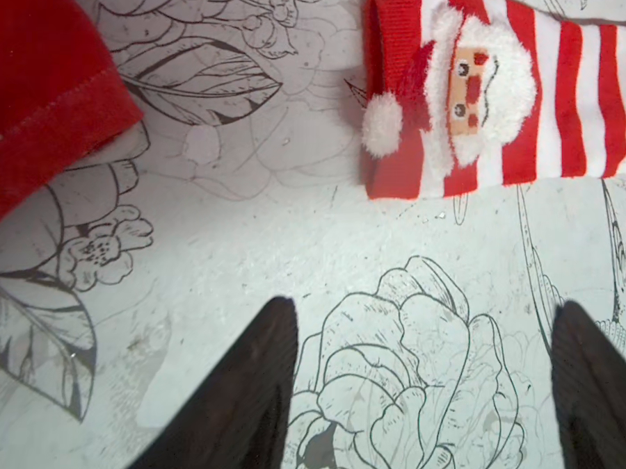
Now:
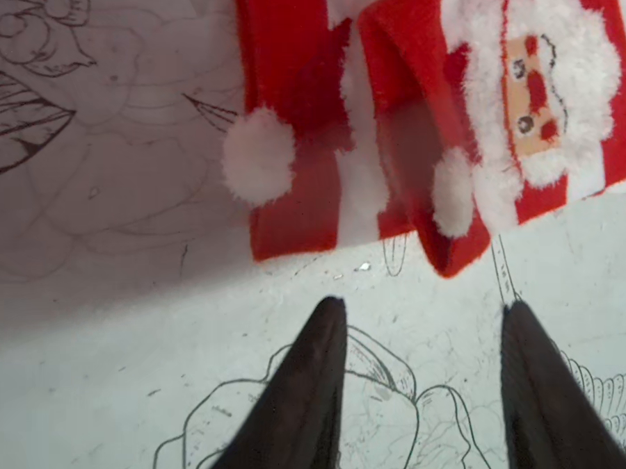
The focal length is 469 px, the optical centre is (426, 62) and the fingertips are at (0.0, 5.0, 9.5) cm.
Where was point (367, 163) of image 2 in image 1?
[439, 140]
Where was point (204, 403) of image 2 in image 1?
[336, 308]
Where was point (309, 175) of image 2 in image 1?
[407, 143]
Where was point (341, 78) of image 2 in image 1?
[425, 80]
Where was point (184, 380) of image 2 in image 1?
[326, 288]
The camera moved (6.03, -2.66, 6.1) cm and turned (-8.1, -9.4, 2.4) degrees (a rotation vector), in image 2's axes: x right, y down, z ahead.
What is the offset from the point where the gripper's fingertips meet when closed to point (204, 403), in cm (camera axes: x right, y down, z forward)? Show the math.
Match in image 1: (336, 308)
Lens distortion: small
Corrected for the turn = (336, 308) rotated by (8.1, 9.4, -2.4) degrees = (425, 227)
Disparity in x = 425 - 204 = 221 px
Pixels from centre = 425 - 426 = -1 px
Depth = (focal length * move right - pixels from centre * move ahead) / disparity = (469 * 6.03 - (-1) * 6.1) / 221 = (2828.07 - (-6.1)) / 221 = 2834.17 / 221 = 12.8 cm
Right of the camera: about -6.1 cm
Down from the camera: about 8.7 cm
From the fingertips = (right, down, depth) - fingertips = (-6.1, 8.7, 12.8) - (0.0, 5.0, 9.5) = (-6.1, 3.7, 3.3) cm
Is that point where the fingertips would close? no
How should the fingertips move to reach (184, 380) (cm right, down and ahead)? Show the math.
Match in image 1: (326, 288)
Lens distortion: small
Corrected for the turn = (326, 288) rotated by (8.1, 9.4, -2.4) degrees = (415, 210)
Disparity in x = 415 - 184 = 231 px
Pixels from centre = 415 - 426 = -11 px
Depth = (focal length * move right - pixels from centre * move ahead) / disparity = (469 * 6.03 - (-11) * 6.1) / 231 = (2828.07 - (-67.1)) / 231 = 2895.17 / 231 = 12.5 cm
Right of the camera: about -6.4 cm
Down from the camera: about 8.0 cm
From the fingertips = (right, down, depth) - fingertips = (-6.4, 8.0, 12.5) - (0.0, 5.0, 9.5) = (-6.4, 3.0, 3.0) cm
Is that point where the fingertips would close? no
